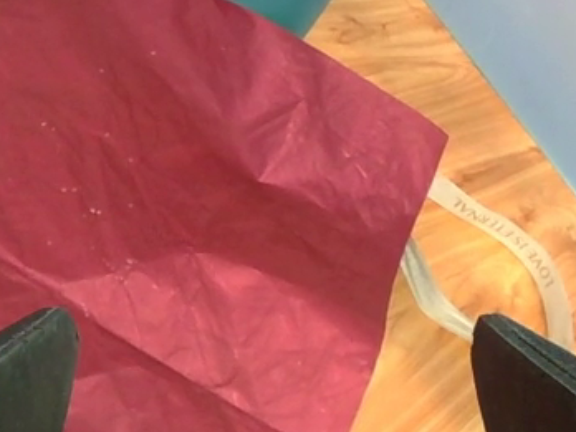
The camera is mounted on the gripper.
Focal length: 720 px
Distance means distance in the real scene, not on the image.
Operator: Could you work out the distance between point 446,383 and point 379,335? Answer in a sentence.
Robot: Measured in 3D, the distance from point 446,383 to point 379,335 is 72mm.
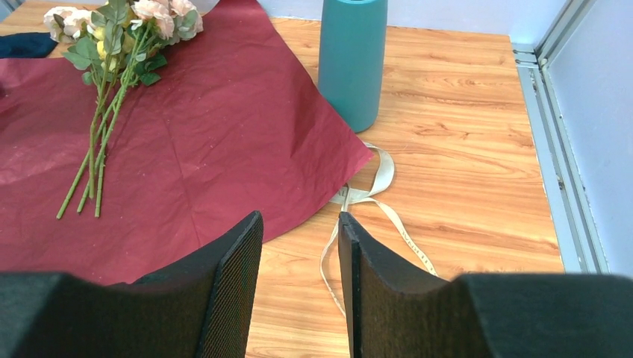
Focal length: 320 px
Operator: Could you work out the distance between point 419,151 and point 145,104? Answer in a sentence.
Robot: Measured in 3D, the distance from point 419,151 to point 145,104 is 474mm.
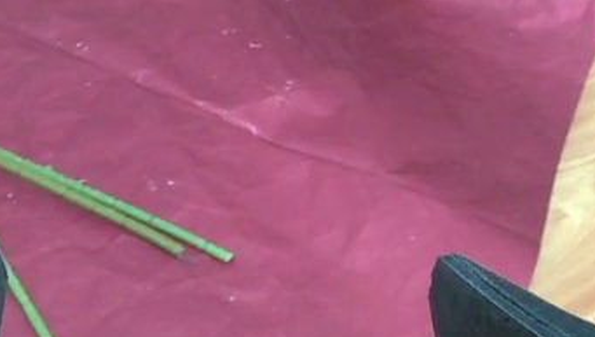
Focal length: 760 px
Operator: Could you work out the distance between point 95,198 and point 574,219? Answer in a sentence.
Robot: Measured in 3D, the distance from point 95,198 to point 574,219 is 258mm.
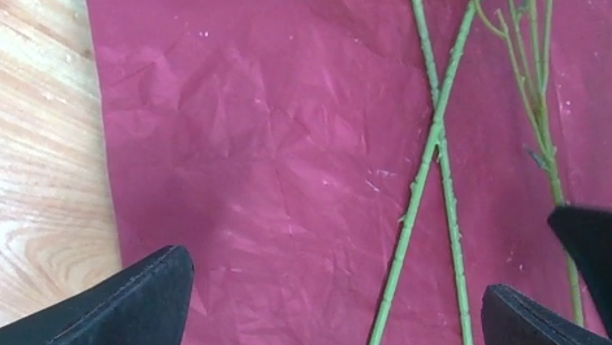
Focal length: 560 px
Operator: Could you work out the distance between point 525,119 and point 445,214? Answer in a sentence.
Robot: Measured in 3D, the distance from point 525,119 to point 445,214 is 84mm.
